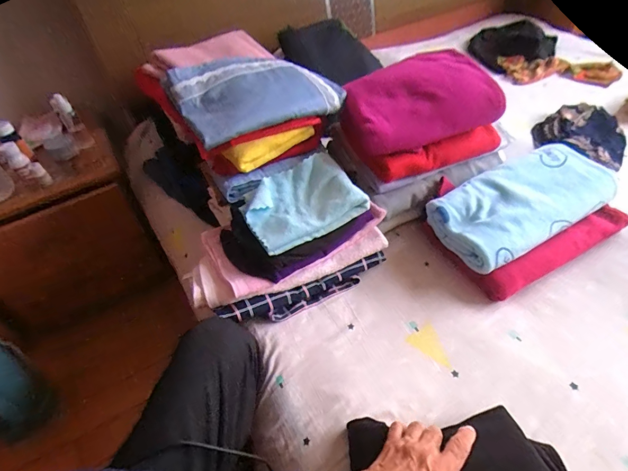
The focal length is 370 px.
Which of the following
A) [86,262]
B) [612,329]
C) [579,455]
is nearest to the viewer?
[579,455]

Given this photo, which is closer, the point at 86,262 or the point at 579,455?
the point at 579,455

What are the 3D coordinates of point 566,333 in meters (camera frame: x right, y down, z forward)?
(0.400, 0.155, 0.588)

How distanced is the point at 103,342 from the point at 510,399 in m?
1.052

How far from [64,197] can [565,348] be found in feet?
3.425

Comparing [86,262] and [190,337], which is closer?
[190,337]

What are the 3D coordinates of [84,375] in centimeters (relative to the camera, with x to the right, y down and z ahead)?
(-66.4, 40.6, 107.5)

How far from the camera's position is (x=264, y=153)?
0.693 m

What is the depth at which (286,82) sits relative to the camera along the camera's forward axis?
2.329 feet

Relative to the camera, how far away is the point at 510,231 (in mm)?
623

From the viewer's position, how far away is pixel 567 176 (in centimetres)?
67.5

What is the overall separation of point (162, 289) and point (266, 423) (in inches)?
26.57

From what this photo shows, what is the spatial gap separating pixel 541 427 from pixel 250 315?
0.446 metres

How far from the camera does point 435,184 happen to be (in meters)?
0.740

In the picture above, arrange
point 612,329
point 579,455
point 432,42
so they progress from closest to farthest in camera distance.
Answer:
point 579,455
point 612,329
point 432,42

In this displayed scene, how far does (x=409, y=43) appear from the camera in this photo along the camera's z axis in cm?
130.3

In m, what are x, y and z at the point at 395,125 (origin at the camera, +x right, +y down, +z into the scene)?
(0.140, -0.191, 0.641)

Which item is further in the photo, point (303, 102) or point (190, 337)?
point (303, 102)

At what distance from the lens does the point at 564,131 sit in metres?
0.880

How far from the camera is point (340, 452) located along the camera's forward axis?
48.9cm

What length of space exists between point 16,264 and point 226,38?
753 millimetres

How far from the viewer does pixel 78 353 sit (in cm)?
105.7

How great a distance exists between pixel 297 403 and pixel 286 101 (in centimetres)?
51.0
